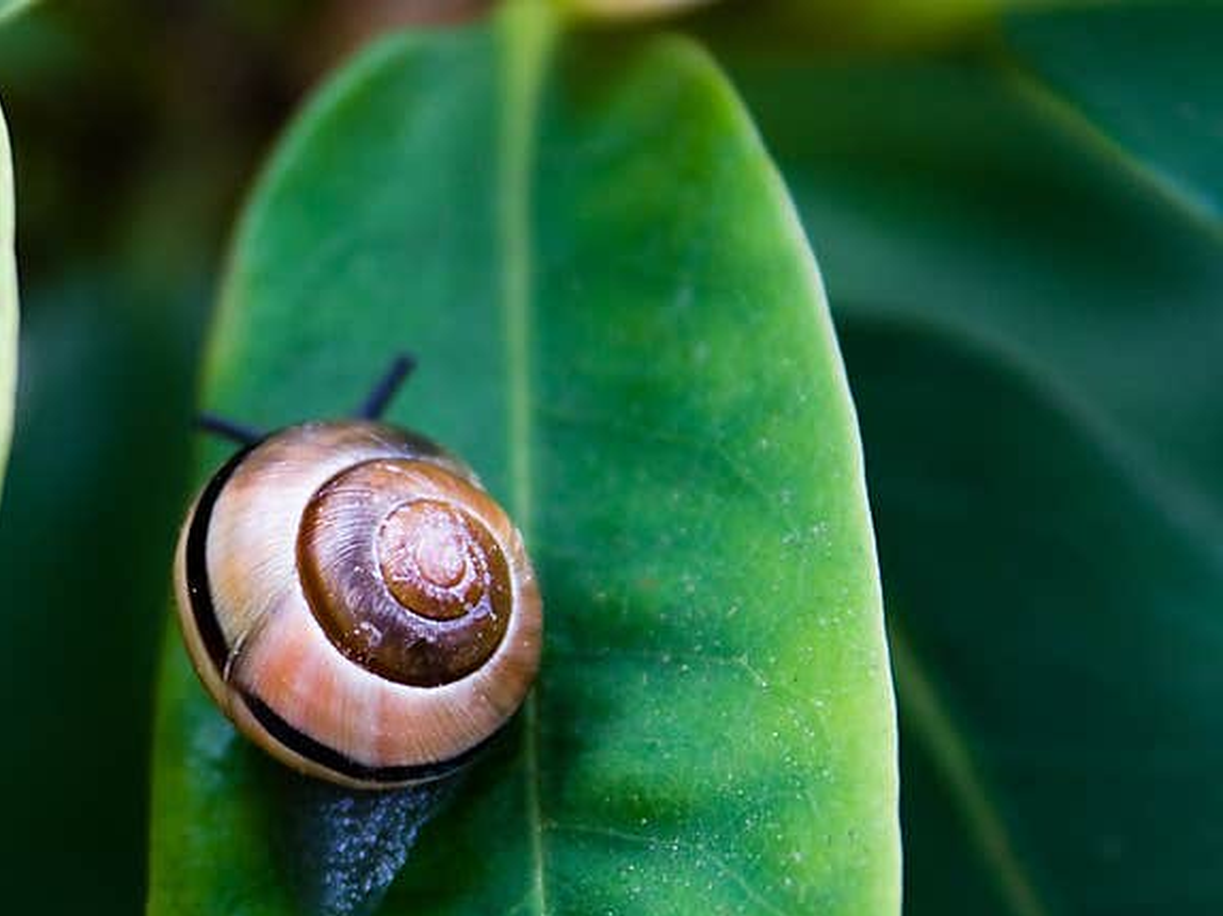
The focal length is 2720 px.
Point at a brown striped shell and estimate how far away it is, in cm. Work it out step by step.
Pixel: (359, 603)
Opposite edges: (226, 467), (486, 740)
Span in pixels = sqrt((486 - 226)**2 + (740 - 467)**2) = 377 px
Actual span ~ 2.1 cm
Distance = focal length * actual span / span in pixels = 2720 * 2.1 / 377 = 15.2 cm
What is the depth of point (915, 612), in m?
0.189
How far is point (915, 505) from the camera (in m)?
0.190
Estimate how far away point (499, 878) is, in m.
0.145
